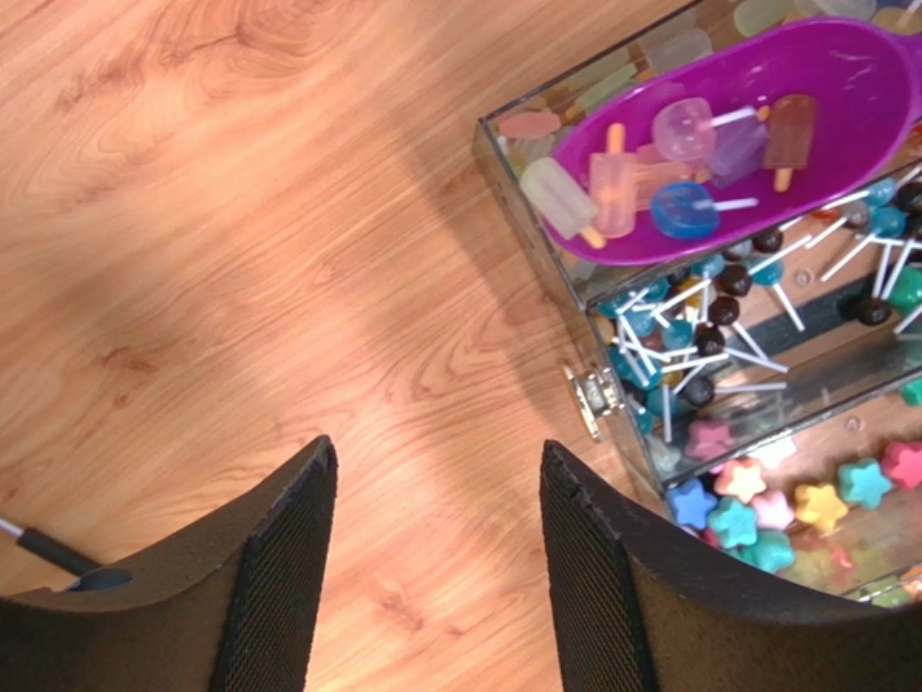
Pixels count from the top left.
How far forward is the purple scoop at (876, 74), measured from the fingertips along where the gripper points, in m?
About 0.12 m
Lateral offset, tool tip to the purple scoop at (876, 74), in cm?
Right 14 cm
